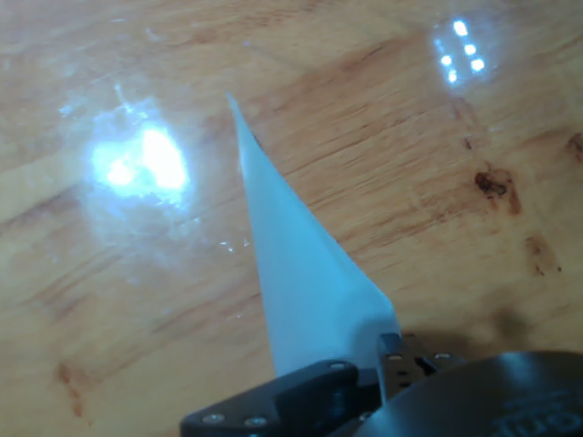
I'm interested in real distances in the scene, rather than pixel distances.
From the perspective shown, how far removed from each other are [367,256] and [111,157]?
26.1cm

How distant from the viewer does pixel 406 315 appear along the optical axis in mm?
541

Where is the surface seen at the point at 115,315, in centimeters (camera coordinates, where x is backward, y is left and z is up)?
(-51.5, 16.3, -9.0)

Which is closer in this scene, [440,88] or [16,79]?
[16,79]

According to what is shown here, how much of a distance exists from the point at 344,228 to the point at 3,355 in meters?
0.334

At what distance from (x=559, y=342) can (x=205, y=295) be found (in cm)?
36.0

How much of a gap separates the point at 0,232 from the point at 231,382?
252 mm

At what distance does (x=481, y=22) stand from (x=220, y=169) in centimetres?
30.3

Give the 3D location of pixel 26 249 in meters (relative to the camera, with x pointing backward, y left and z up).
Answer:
(-0.508, 0.241, -0.028)

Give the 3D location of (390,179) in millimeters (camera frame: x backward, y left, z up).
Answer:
(-543, -98, 39)

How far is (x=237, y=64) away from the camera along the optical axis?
53.1 centimetres

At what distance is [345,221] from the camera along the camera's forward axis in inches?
21.17

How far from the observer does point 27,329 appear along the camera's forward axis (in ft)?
1.664

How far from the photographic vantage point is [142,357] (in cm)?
51.6

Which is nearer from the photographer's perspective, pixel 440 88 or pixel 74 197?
pixel 74 197

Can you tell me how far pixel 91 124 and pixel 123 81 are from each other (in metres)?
0.049

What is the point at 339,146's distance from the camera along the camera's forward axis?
1.768ft

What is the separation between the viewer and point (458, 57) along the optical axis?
553 millimetres

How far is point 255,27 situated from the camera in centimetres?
53.3

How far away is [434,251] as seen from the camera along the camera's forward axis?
0.545m
